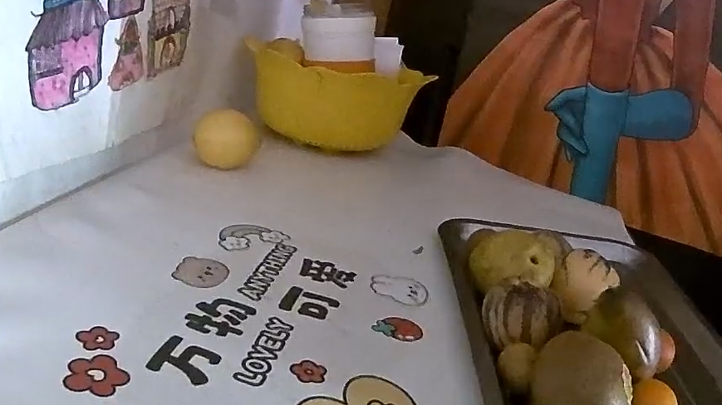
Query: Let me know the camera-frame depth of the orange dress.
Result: About 94.1cm from the camera.
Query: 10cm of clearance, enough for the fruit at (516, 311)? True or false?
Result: true
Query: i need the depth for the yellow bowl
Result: Depth: 62.7cm.
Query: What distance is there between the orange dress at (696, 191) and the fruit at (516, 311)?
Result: My estimate is 80.3cm.
